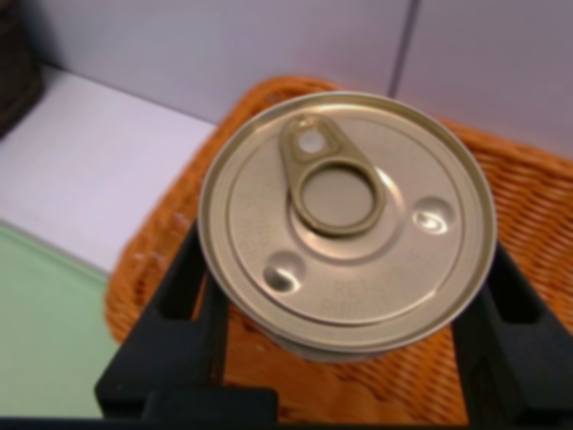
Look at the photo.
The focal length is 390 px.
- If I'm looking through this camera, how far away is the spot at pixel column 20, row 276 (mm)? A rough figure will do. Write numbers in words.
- Two hundred eighty-nine millimetres.
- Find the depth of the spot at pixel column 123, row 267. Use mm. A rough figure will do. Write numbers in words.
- One hundred ninety-seven millimetres.
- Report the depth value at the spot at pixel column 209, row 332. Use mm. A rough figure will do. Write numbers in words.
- Eighty-two millimetres.
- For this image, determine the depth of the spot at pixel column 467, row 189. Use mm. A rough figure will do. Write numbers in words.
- Eighty-eight millimetres.
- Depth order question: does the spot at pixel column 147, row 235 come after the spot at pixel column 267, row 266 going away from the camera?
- Yep.
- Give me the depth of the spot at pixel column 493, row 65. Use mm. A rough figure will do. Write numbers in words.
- Two hundred three millimetres.
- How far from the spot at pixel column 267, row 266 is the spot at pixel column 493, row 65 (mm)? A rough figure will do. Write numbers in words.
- One hundred ninety millimetres.
